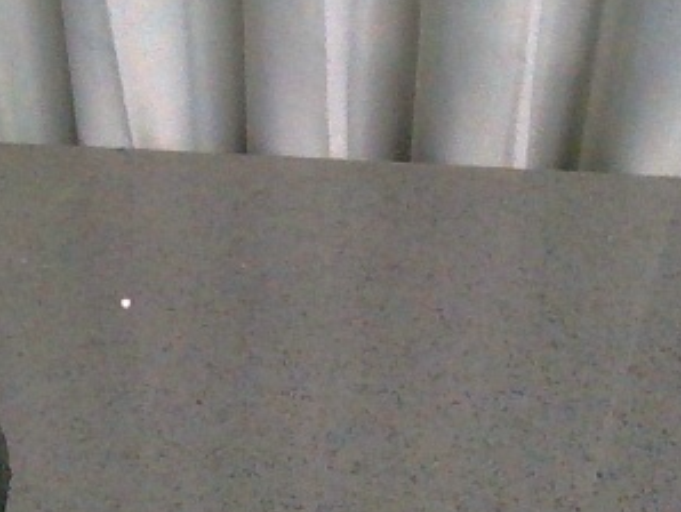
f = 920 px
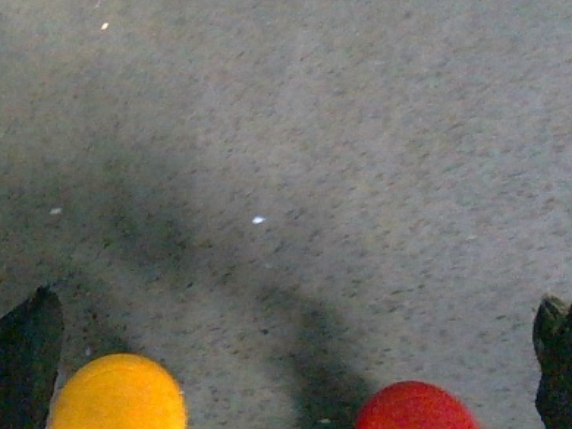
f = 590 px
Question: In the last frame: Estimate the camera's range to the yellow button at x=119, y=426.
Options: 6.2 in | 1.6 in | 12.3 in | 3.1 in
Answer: 6.2 in

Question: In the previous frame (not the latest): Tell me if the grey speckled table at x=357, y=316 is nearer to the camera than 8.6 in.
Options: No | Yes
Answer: No

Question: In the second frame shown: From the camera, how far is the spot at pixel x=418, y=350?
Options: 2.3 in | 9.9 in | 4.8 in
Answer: 9.9 in

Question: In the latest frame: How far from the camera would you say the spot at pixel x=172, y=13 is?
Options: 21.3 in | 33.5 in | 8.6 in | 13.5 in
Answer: 13.5 in

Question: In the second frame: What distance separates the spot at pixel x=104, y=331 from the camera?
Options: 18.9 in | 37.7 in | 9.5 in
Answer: 9.5 in

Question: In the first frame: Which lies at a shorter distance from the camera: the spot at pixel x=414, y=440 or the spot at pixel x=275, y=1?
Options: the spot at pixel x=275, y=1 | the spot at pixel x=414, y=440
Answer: the spot at pixel x=414, y=440

